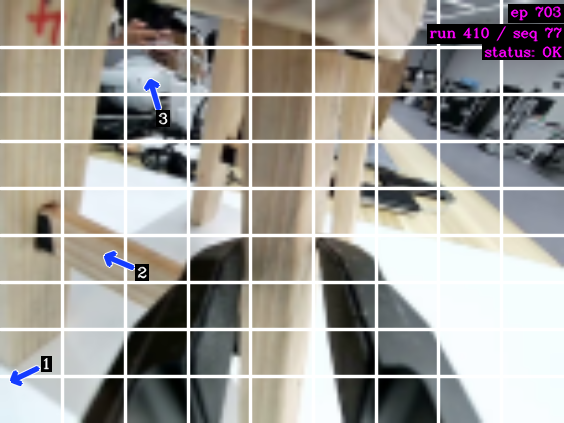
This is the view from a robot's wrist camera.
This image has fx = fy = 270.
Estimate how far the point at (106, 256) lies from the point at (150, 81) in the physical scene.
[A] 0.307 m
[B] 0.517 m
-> [B] 0.517 m
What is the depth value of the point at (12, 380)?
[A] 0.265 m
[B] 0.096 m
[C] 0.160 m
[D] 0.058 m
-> [C] 0.160 m
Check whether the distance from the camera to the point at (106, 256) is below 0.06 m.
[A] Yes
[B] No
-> [B] No
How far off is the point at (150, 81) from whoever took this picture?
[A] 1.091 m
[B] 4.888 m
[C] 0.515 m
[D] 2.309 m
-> [C] 0.515 m
